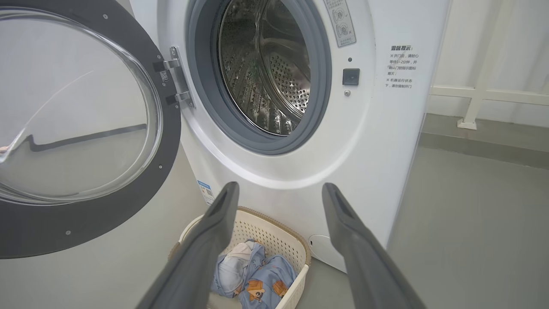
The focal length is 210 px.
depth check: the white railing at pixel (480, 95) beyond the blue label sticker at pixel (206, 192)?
Yes
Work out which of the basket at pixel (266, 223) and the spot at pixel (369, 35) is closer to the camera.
The spot at pixel (369, 35)
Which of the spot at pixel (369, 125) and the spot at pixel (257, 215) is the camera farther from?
The spot at pixel (257, 215)
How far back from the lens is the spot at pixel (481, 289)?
Approximately 17.8 in
